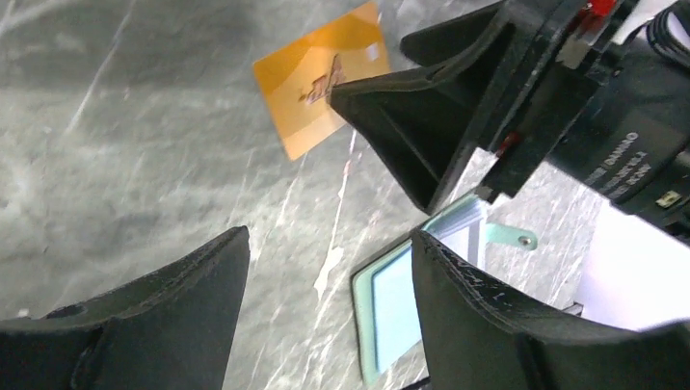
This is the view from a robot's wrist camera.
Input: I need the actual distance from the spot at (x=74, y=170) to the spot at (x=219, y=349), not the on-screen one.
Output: about 8.9 centimeters
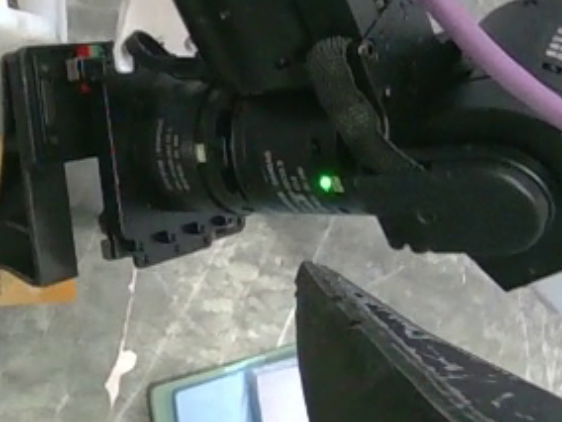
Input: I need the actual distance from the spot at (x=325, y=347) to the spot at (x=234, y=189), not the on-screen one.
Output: about 21.0 centimeters
